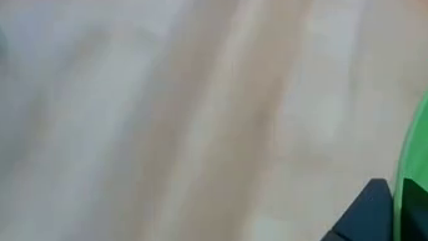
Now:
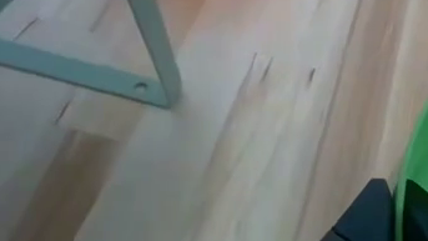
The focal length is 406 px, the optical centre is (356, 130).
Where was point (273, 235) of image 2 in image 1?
[94, 182]
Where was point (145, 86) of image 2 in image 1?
out of view
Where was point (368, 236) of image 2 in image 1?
on the gripper
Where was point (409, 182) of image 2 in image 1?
on the gripper
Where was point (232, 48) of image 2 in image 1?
[67, 9]
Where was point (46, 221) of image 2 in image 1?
out of view
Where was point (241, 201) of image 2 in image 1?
[62, 151]
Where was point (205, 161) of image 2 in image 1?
[25, 114]
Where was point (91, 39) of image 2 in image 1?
out of view
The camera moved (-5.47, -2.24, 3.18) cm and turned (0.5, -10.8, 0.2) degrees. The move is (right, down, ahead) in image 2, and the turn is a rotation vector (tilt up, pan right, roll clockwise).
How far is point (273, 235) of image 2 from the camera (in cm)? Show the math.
In image 1: (94, 182)
Lens distortion: small
Corrected for the turn = (94, 182) rotated by (-0.5, 10.8, -0.2) degrees = (192, 181)
Parallax in x = 192 − 273 = -81 px
Pixels from centre = 192 − 356 = -164 px
Depth = (focal length × move right − pixels from centre × move ahead) / parallax = (406 × (-5.47) − (-164) × 3.18) / (-81) = (-2220.82 − (-521.52)) / (-81) = -1699.3 / (-81) = 21.0 cm
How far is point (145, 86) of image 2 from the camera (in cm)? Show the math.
In image 1: out of view, so can't triangulate
Estimated depth ≈ 22.7 cm
